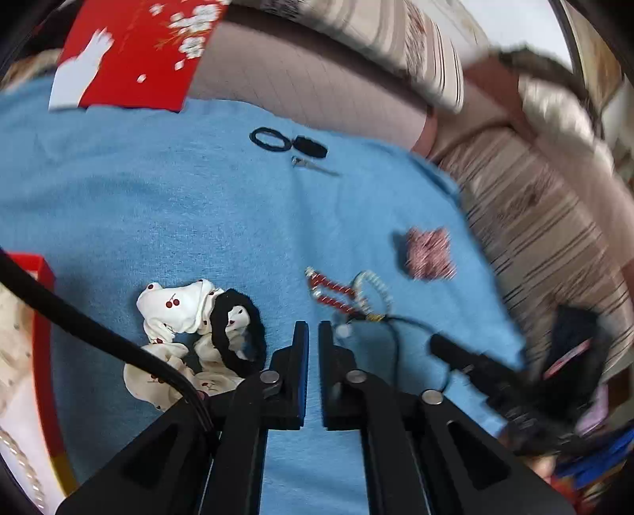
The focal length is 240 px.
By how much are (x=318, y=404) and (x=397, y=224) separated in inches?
11.04

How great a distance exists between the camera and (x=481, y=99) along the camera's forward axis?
50.3cm

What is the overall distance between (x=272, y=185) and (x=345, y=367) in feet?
0.71

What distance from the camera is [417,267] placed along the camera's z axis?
293 millimetres

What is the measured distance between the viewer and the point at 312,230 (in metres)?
0.25

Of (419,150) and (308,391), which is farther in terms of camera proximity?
(419,150)

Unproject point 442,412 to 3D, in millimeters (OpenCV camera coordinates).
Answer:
(38, 45, 56)

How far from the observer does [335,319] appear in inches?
8.35

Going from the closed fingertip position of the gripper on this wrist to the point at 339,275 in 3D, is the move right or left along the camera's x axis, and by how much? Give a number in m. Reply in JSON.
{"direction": "right", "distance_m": 0.024}

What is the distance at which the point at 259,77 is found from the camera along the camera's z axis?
32.2 cm

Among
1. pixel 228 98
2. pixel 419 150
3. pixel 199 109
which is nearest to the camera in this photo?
pixel 199 109

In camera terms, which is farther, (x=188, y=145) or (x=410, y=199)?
(x=410, y=199)

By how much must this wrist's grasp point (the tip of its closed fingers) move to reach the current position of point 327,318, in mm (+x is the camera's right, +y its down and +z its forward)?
(10, 11, 77)

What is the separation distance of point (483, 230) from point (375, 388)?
0.64m

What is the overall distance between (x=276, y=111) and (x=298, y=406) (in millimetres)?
469

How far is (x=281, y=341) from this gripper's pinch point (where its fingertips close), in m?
0.06

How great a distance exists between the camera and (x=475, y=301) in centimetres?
37.0

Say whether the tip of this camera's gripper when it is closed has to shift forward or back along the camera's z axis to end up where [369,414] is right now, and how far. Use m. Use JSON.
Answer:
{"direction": "back", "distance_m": 0.071}

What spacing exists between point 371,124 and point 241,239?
1.442 ft

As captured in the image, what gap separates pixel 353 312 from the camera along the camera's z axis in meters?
0.23

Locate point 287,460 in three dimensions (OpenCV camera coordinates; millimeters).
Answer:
(-20, 134, 127)

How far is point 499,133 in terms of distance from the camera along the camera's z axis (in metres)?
0.48

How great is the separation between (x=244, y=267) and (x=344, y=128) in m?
0.42

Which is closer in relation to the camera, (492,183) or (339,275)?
(339,275)

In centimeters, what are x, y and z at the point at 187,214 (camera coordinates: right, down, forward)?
(-10.7, -4.3, 18.1)

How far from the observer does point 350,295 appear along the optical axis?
0.23m

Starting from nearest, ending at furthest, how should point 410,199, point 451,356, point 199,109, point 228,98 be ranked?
point 451,356 < point 199,109 < point 228,98 < point 410,199
